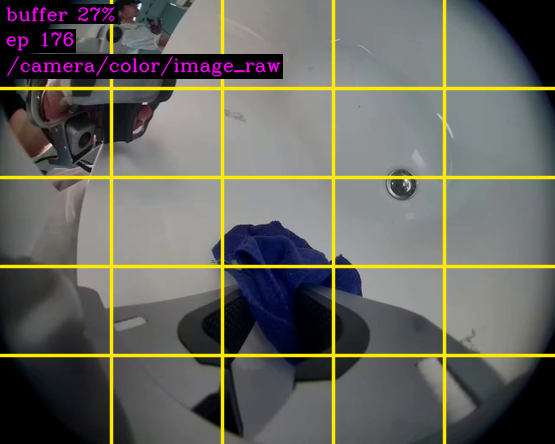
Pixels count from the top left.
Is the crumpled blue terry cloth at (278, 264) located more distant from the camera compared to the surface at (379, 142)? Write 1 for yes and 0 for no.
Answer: 0
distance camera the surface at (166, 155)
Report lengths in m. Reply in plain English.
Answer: The distance between the camera and the surface at (166, 155) comes out to 0.158 m.
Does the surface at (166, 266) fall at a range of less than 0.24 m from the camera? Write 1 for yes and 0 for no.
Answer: 1
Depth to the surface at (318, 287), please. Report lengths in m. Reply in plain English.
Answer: Measured from the camera, the surface at (318, 287) is 0.092 m away.
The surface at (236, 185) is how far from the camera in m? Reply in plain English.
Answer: The scene depth at the surface at (236, 185) is 0.214 m.
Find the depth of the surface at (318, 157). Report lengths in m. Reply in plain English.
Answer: The surface at (318, 157) lies at roughly 0.352 m from the camera.
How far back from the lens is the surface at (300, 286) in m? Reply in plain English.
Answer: Measured from the camera, the surface at (300, 286) is 0.094 m away.
